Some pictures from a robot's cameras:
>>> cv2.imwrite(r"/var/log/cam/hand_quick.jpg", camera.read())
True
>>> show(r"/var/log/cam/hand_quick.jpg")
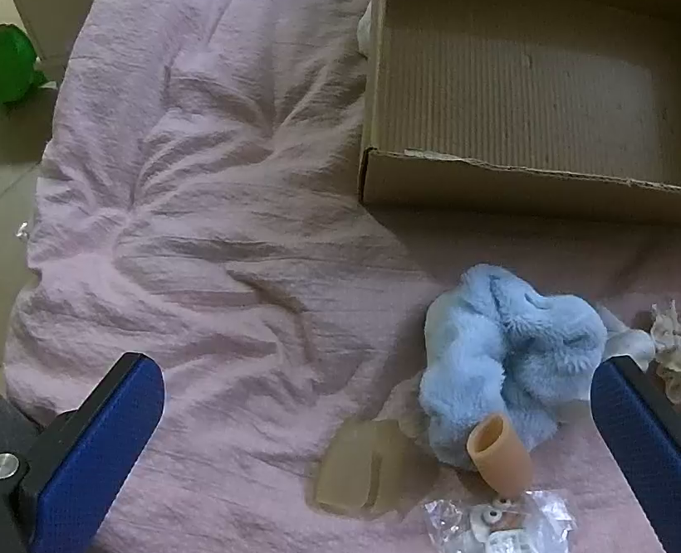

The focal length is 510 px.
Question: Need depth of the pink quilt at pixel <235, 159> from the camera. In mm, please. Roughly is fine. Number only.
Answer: 311

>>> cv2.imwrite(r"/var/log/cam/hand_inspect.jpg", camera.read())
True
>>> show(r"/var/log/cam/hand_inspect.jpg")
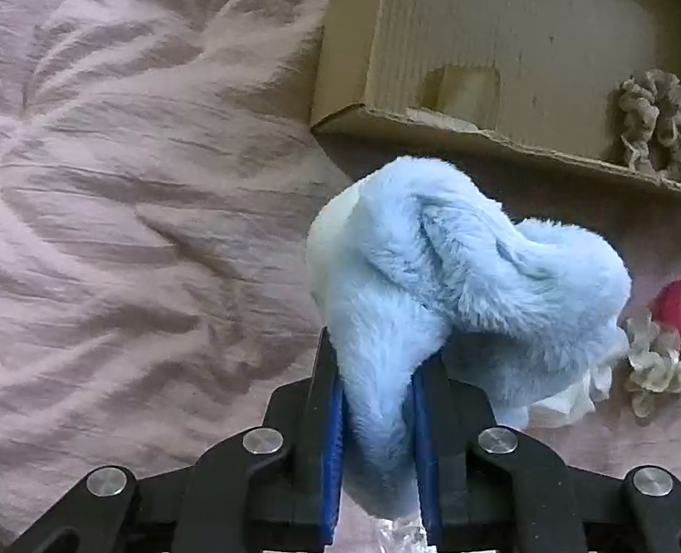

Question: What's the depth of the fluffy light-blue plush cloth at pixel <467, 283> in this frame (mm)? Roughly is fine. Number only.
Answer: 100

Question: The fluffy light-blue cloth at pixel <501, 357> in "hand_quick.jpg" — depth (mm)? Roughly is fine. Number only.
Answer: 212

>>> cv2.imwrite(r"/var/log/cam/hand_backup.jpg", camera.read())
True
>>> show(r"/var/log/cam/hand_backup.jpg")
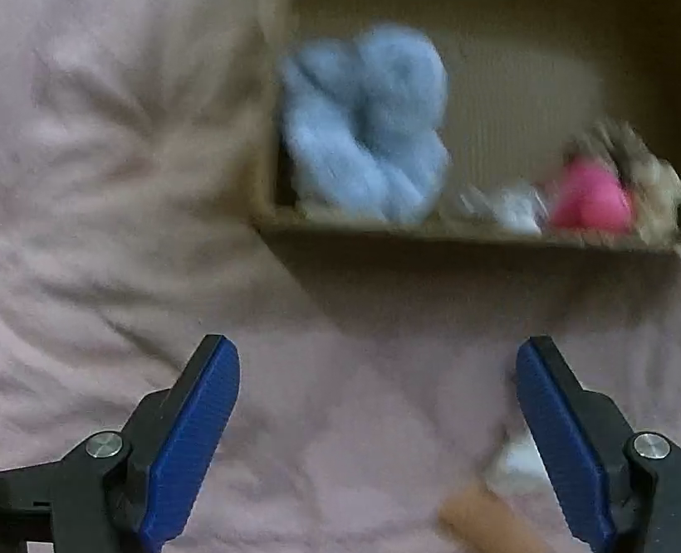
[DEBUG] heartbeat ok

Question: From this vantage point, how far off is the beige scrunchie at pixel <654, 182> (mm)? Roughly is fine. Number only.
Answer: 235

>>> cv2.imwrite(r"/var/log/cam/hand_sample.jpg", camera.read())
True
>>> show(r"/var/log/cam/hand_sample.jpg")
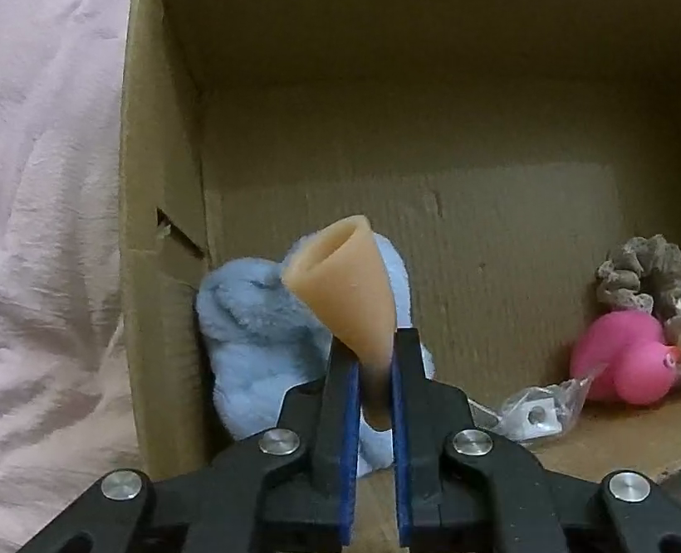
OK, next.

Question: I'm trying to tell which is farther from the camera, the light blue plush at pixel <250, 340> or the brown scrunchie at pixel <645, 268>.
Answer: brown scrunchie

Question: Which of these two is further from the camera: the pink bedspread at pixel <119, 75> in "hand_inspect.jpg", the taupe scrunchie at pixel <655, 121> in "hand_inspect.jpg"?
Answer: taupe scrunchie

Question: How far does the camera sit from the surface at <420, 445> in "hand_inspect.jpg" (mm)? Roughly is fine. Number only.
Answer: 87

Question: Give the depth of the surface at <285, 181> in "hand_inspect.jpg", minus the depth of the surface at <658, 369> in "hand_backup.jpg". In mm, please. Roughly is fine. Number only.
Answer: -38

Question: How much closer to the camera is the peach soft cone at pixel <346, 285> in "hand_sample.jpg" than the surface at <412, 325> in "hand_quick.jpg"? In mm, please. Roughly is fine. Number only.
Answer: 149

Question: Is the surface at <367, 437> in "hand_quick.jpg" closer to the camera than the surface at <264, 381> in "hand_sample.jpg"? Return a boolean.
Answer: false

